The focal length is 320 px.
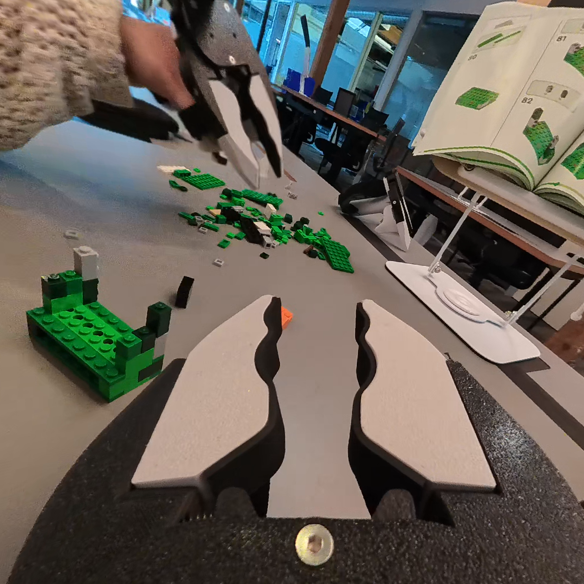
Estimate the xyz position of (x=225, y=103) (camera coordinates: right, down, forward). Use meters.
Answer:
(-0.056, -0.164, 0.310)

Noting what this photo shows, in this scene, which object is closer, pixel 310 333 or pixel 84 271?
pixel 84 271

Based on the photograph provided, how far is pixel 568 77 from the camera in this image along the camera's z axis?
13.15 inches

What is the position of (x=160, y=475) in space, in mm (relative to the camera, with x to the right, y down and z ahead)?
(-26, 37, 61)

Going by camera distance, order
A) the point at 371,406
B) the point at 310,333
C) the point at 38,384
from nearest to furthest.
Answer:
the point at 371,406
the point at 38,384
the point at 310,333

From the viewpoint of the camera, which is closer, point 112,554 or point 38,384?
point 112,554

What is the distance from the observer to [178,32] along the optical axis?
29.9 centimetres

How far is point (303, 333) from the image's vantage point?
10.80 inches

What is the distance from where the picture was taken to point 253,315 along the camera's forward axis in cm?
11.4

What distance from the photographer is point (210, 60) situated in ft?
0.970

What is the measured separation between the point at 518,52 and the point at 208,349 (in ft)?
1.595

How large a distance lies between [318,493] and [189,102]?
333mm

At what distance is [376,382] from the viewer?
8.1 cm

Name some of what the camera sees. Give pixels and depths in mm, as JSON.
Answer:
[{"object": "table", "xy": [0, 418], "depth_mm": 145}, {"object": "black brick", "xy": [184, 292], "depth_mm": 243}]

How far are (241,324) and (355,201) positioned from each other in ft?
1.937

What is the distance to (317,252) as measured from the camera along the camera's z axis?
1.372ft

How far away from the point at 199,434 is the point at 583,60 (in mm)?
497

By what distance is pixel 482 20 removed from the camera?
16.95 inches
